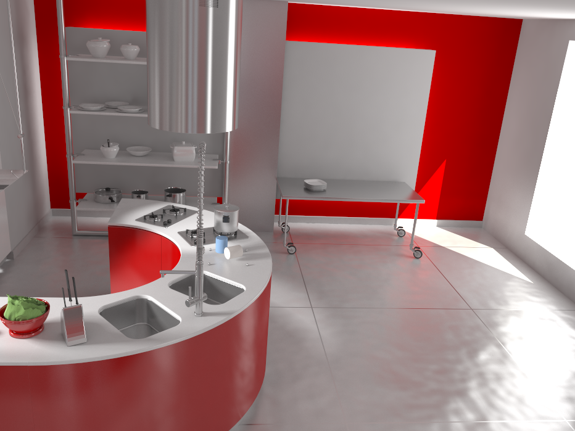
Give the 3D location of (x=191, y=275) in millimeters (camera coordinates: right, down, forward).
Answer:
(-604, 381, 3433)

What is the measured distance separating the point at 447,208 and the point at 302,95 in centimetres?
250

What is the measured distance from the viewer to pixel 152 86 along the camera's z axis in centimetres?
367

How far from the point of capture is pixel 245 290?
3.24m

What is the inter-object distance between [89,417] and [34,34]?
474 centimetres

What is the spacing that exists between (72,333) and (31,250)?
3.47 meters

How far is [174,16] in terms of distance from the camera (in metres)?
3.42

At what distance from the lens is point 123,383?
2.61m

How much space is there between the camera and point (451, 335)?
15.2ft

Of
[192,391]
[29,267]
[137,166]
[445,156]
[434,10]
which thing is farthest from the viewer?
[445,156]

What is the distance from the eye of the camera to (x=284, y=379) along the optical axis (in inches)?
153

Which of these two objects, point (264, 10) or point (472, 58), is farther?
point (472, 58)

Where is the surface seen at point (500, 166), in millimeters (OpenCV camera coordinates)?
(2644, -614, 6853)

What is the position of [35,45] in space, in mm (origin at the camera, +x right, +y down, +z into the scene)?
(-2737, -1849, 5905)

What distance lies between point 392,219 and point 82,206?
3780mm

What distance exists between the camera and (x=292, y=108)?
619 cm

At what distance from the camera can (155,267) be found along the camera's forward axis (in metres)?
4.14

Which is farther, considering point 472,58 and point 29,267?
point 472,58

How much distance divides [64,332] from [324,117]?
4.30 metres

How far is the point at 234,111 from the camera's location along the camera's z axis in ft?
12.5

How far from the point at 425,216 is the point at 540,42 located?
241cm

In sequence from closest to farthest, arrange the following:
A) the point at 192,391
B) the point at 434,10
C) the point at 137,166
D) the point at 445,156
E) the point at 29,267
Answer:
1. the point at 192,391
2. the point at 29,267
3. the point at 434,10
4. the point at 137,166
5. the point at 445,156

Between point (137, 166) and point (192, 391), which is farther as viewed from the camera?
point (137, 166)
